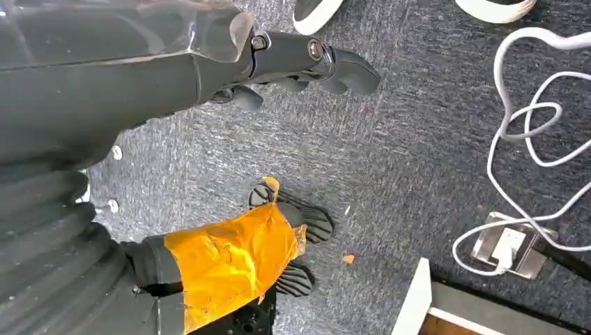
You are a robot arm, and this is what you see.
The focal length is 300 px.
What is the depth separation between the point at column 543, row 269 and the point at column 137, row 198, the farther of the two? Tell me briefly.
Answer:
The point at column 137, row 198 is farther by 429 millimetres.
Work out how far the point at column 143, row 227 is from the camera's viewpoint. Tell me briefly.
Answer:
That's 1030 millimetres.
What is the depth value of the point at column 392, row 86? Tell me briefly.
Answer:
That's 612 millimetres.
how far apart the point at column 412, row 246 and the point at column 228, row 185
Tell me briefly.
Answer:
I get 503 millimetres.
Which one's further back, the point at column 188, row 194 or the point at column 412, row 246? Tell me briefly.
Answer:
The farther one is the point at column 188, row 194.
What's the range from the camera to the point at column 228, row 185? Tell me briefly.
Answer:
Somewhere near 841 millimetres.
